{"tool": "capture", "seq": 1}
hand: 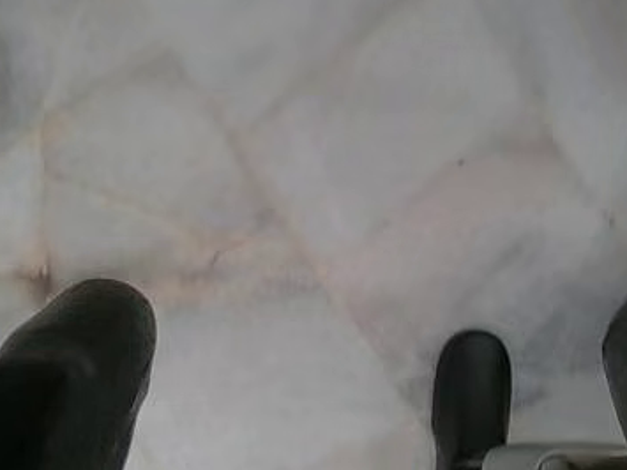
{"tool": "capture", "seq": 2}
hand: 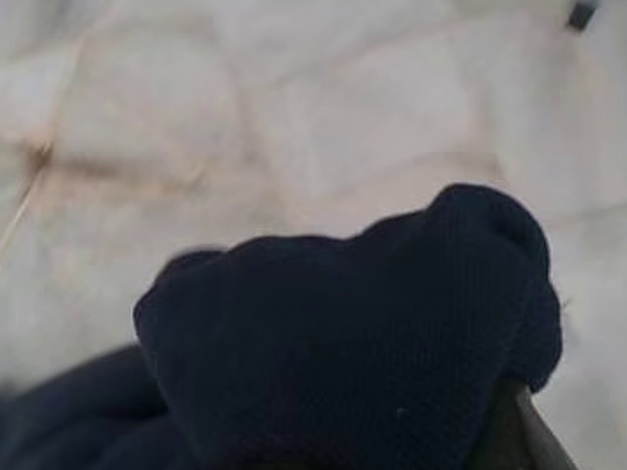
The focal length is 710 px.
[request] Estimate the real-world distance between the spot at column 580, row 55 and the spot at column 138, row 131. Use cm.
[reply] 52.5 centimeters
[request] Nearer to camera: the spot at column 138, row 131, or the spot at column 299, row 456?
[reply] The spot at column 299, row 456
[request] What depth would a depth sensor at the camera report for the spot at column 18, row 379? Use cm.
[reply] 64.0 centimeters
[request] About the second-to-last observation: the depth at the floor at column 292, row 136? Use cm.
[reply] 64.8 centimeters
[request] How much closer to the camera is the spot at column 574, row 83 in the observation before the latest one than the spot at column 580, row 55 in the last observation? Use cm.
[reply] 21.3 centimeters
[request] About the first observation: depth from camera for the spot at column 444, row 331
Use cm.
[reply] 63.2 centimeters
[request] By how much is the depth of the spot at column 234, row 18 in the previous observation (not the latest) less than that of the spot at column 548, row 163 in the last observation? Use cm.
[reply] 15.4 centimeters
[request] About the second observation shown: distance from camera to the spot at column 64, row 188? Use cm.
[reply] 70.9 centimeters
